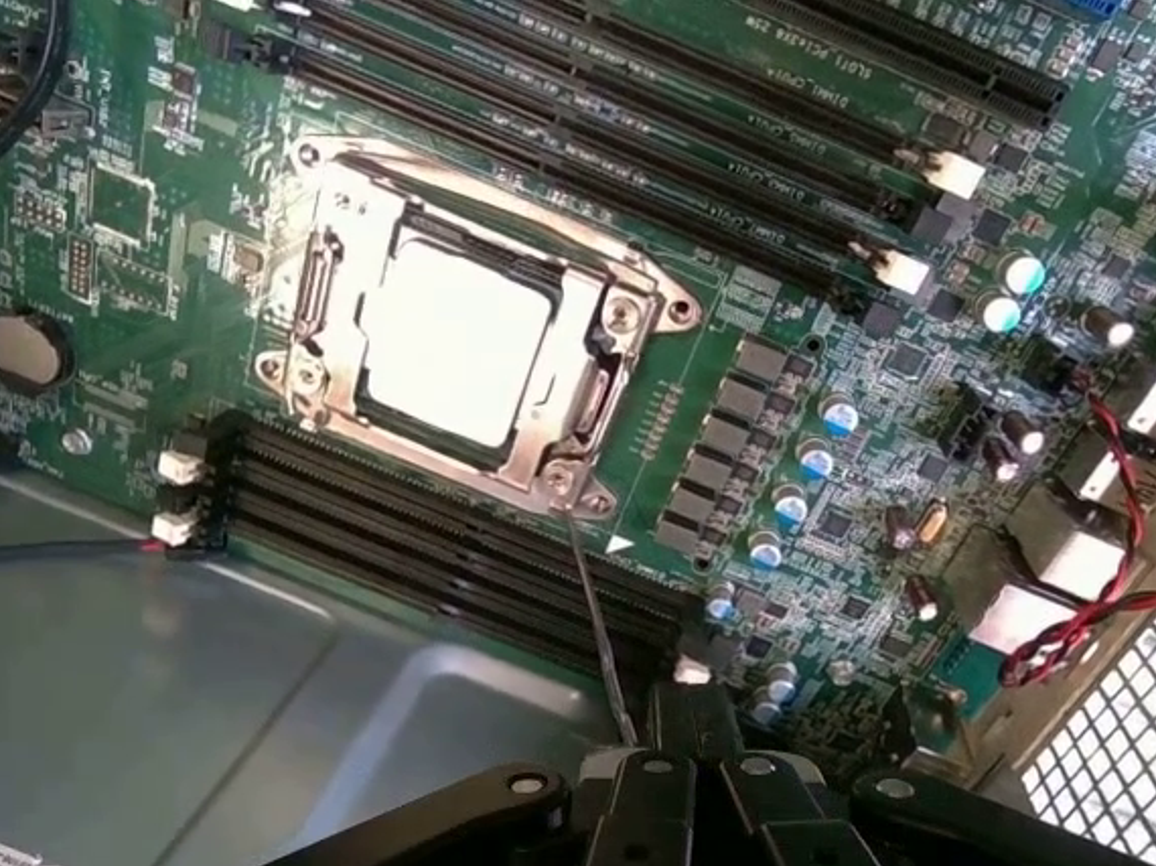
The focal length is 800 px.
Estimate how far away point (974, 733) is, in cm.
21.3
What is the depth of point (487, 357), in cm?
19.4
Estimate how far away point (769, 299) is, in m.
0.186
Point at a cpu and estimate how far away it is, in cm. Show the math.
Position in the image: (463, 331)
Endpoints: (363, 308), (527, 372)
Apparent size = √((527 − 363)² + (372 − 308)²) = 176 px
Actual size ≈ 4.4 cm
Depth = focal length × actual size ÷ apparent size = 800 × 4.4 ÷ 176 = 20.0 cm
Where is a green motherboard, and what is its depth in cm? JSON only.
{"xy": [832, 323], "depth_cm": 18.7}
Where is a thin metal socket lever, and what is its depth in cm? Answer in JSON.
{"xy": [605, 643], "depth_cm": 22.6}
